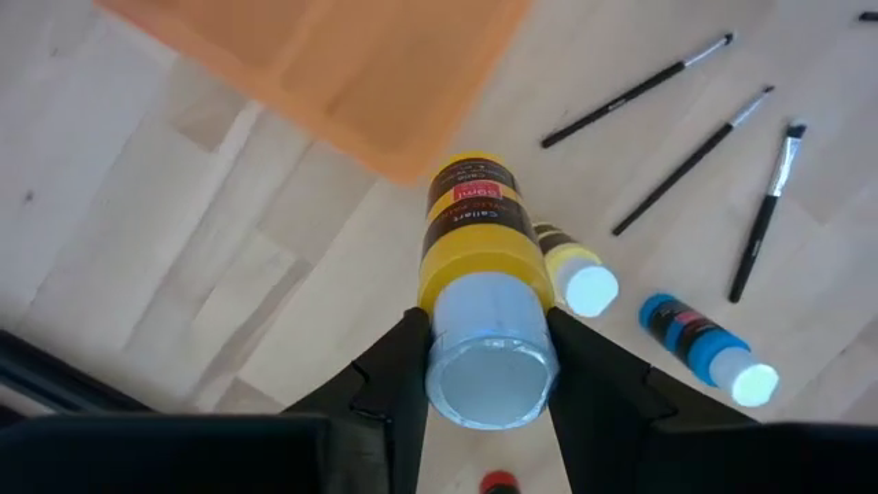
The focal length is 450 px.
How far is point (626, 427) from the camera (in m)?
0.064
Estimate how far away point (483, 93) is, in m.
0.287
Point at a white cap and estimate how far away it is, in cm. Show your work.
Location: (745, 378)
Edge pixels: (731, 394), (755, 359)
Apparent size = √((755 − 731)² + (394 − 359)²) = 42 px
True size ≈ 2.3 cm
Depth = focal length × true size / apparent size = 450 × 2.3 / 42 = 24.6 cm
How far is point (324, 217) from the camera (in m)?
0.302
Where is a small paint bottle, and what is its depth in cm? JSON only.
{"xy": [711, 350], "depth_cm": 26.2}
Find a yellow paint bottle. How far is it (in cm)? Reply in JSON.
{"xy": [486, 295], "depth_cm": 9.4}
